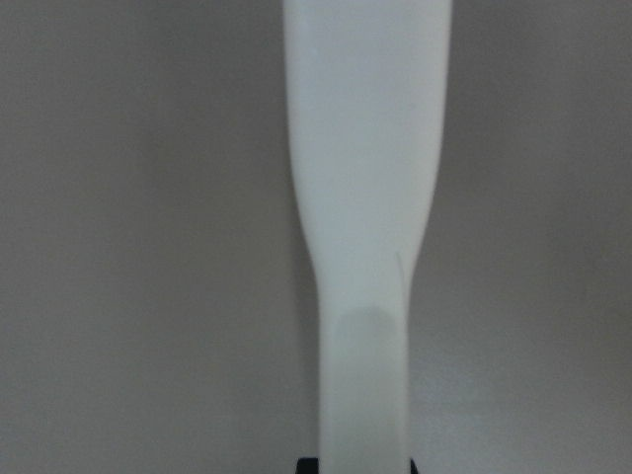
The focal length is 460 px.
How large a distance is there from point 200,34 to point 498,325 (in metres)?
0.227

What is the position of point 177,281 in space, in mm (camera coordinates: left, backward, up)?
(82, -266, -27)

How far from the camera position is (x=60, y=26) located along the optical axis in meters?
0.234

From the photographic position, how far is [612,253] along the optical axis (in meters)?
0.248

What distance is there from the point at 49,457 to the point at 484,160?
0.328 meters

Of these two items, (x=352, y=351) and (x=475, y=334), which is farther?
(x=475, y=334)

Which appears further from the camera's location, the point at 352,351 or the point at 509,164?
the point at 509,164

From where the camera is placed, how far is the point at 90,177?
25.3 centimetres

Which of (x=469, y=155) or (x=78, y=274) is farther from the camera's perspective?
(x=78, y=274)

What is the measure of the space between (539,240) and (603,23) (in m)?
0.111

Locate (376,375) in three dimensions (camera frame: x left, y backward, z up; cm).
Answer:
(-2.2, -17.2, -5.3)

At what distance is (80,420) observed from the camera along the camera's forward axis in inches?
11.48

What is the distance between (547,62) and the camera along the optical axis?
0.740 feet

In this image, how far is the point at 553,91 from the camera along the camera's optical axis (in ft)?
0.750

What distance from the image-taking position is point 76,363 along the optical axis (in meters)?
0.283

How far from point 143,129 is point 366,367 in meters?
0.171

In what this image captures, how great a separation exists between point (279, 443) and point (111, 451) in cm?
11.1

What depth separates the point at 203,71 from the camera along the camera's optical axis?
23.4 cm

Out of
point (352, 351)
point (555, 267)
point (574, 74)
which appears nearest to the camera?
point (352, 351)

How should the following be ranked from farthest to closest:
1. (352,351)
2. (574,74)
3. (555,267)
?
1. (555,267)
2. (574,74)
3. (352,351)

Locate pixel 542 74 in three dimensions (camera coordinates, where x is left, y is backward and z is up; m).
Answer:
(-0.112, -0.227, 0.080)

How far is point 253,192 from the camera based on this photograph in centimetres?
24.9

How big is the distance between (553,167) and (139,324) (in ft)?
0.815
